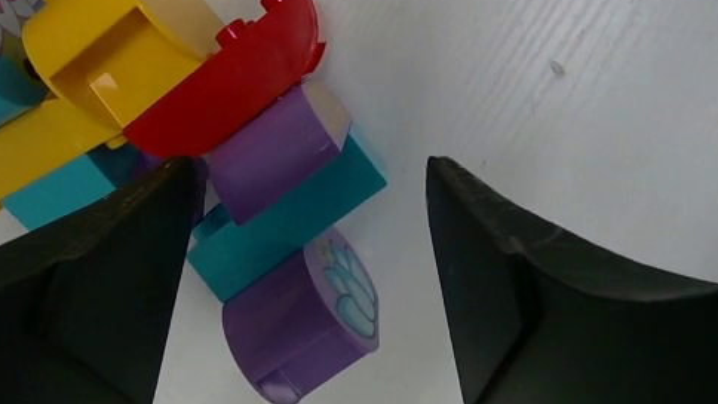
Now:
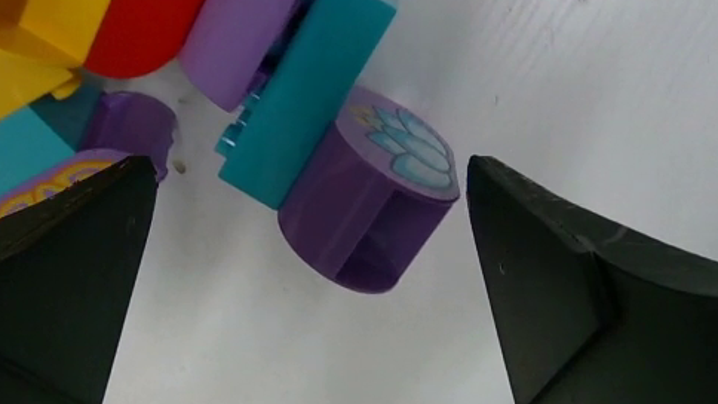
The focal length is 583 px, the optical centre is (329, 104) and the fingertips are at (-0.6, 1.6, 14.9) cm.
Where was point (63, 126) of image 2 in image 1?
[112, 172]
